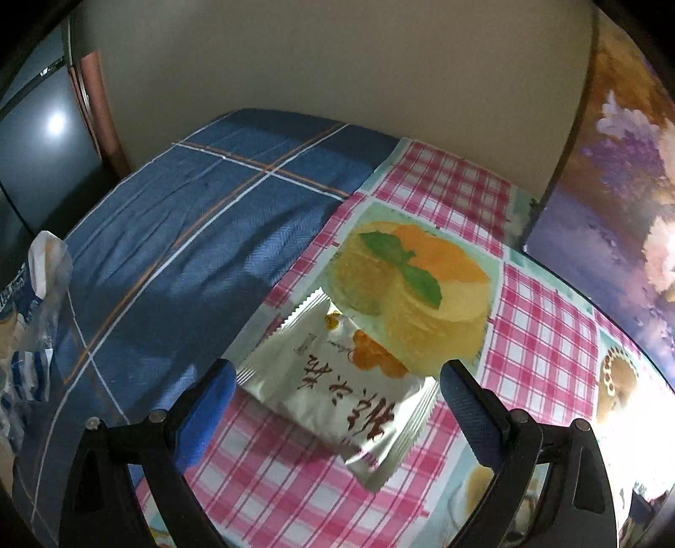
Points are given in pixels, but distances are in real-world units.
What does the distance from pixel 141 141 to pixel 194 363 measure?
89.2 centimetres

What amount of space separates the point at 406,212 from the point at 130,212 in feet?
0.883

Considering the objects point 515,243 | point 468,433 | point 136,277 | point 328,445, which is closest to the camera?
point 468,433

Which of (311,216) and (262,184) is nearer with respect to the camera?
(311,216)

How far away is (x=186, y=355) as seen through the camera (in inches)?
5.13

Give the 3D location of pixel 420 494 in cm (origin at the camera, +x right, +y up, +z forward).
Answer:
(4.3, -10.3, 9.6)

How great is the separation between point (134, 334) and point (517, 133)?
1.289ft

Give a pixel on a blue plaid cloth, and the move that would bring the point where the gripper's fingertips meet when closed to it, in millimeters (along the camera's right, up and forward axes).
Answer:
(190, 232), offset (-116, 81, 49)

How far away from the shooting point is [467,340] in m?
0.140

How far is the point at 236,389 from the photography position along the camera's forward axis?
0.123m

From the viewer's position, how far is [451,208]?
203mm

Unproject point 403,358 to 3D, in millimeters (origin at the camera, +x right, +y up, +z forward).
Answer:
(37, -38, 135)

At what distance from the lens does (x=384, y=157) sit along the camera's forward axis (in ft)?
0.790

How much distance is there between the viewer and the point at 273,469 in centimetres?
10.2

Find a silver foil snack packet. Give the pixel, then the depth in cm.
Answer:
[338,380], 11.1 cm

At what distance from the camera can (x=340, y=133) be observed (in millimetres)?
269

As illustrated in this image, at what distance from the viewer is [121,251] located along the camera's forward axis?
0.170m

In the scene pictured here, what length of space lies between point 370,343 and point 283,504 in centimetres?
9.4

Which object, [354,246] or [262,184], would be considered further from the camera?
[262,184]
